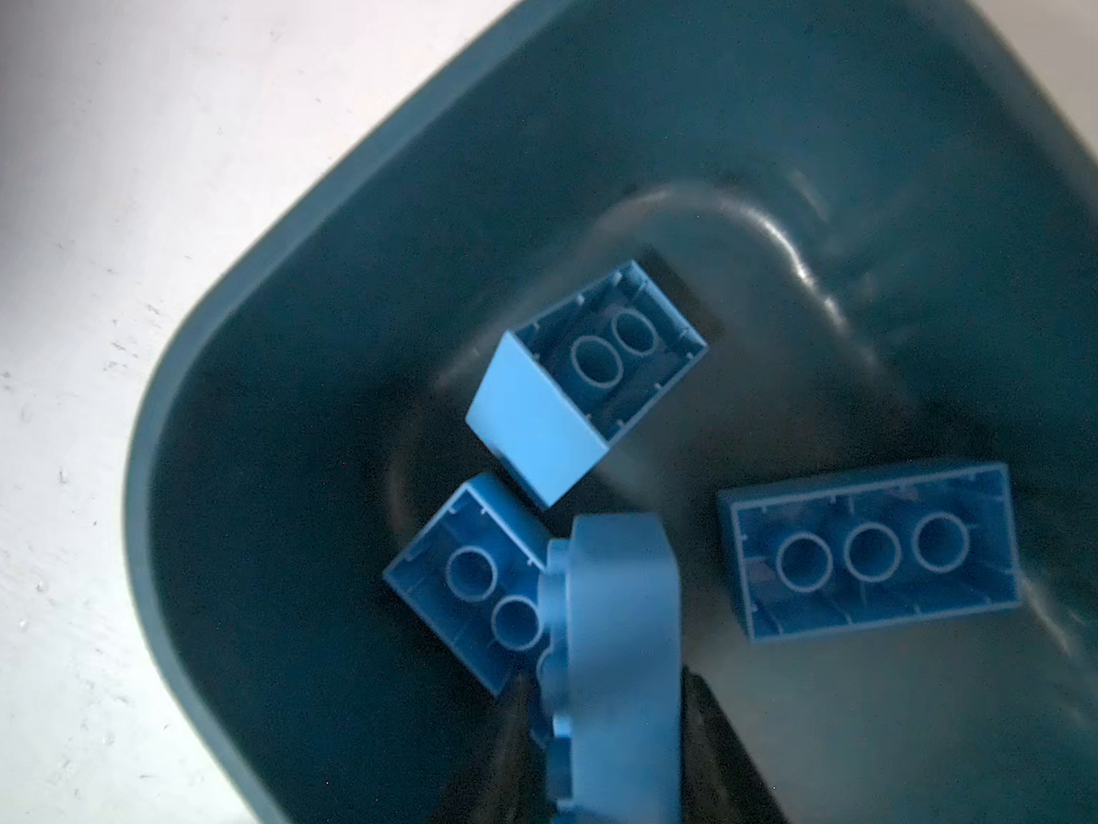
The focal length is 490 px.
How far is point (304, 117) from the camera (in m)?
0.145
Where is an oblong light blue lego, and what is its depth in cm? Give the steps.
Position in the image: (466, 573)
Edge pixels: (434, 632), (545, 528)
Size in pixels = sqrt((545 - 434)^2 + (632 - 528)^2) = 152 px
True size ≈ 3.6 cm
Depth = focal length * true size / size in pixels = 490 * 3.6 / 152 = 11.6 cm
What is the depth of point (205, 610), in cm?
8.7
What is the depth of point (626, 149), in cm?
11.1
